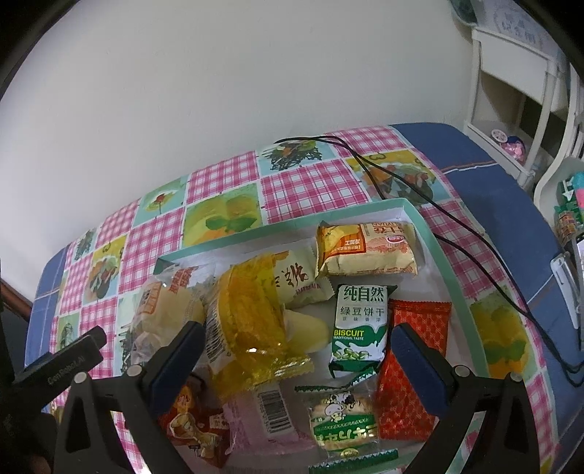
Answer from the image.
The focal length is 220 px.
Prompt: how far is it the yellow-orange pack at column 365, row 250 to the green biscuit pack at column 360, row 325
Response: 59 millimetres

Prompt: Before I do anything, I need to know how wide the yellow-orange pack at column 365, row 250 is.
Response: 45 millimetres

Prompt: Which object, the pale bun at column 164, row 310 or the green biscuit pack at column 360, row 325, has more distance to the camera?
Response: the green biscuit pack

Prompt: Tell me how far it is between the pale bun at column 164, row 310 and the red pack at column 399, row 395.
Response: 177 millimetres

Prompt: Range to the red pack at column 399, row 395?
Response: 125 millimetres

Prompt: distance camera the yellow-orange pack at column 365, row 250
Response: 174 millimetres

